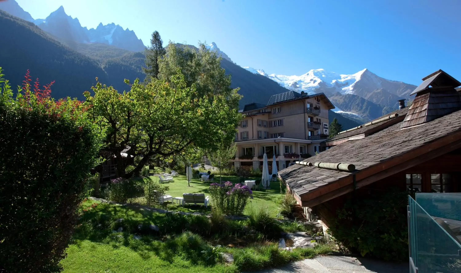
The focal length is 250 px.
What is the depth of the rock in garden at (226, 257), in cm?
564.8
